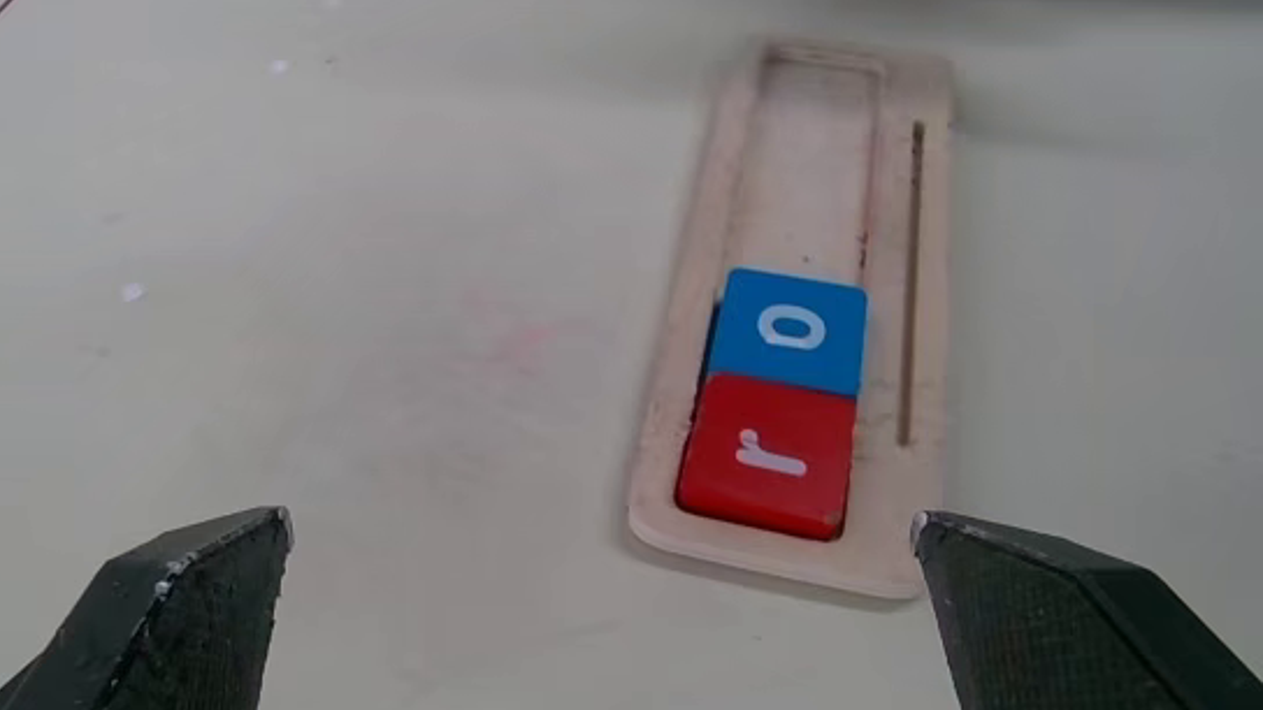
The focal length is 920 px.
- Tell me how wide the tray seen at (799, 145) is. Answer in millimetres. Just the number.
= 62
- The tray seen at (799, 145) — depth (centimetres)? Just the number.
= 23.3
